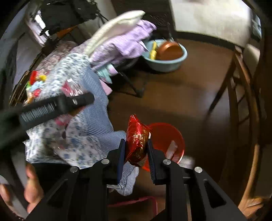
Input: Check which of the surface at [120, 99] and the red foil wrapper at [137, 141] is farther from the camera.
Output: surface at [120, 99]
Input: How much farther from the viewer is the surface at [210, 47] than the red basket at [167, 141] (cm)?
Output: 31.5
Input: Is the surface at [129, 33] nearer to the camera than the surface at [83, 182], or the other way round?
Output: surface at [83, 182]
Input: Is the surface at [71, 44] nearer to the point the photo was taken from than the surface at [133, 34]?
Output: no
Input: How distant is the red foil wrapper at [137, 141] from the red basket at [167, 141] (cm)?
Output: 43.7
